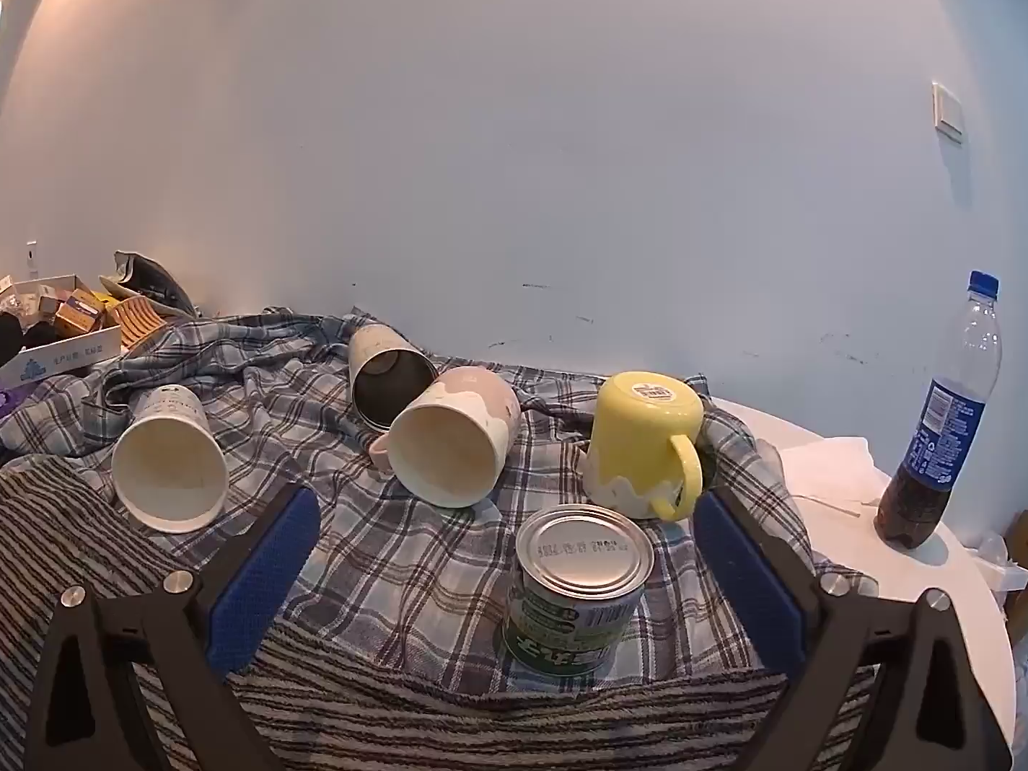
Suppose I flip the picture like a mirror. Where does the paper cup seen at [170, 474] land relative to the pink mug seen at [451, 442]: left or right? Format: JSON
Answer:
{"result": "right"}
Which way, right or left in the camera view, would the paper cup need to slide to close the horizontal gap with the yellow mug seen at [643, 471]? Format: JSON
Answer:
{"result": "right"}
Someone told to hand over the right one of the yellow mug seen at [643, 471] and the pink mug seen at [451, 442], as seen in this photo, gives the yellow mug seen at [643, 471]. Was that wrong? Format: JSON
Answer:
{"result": "no"}
